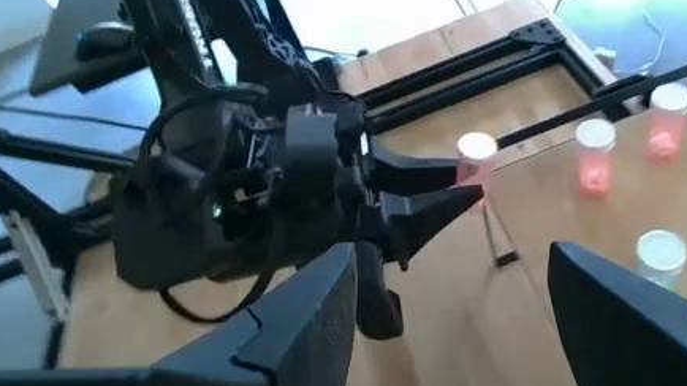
The depth offset of pixel (656,261) relative to pixel (588,257) is 0.180 m.
The depth offset of pixel (641,40) relative to pixel (505,375) is 1.369 m.
The depth offset of pixel (485,11) relative to pixel (595,287) is 0.720 m.
Straight-line distance, pixel (641,40) to pixel (505,375): 1.863 m.
The depth at pixel (330,279) is 0.086 m.
distance from pixel (588,257) to pixel (330,279) is roughly 0.048 m
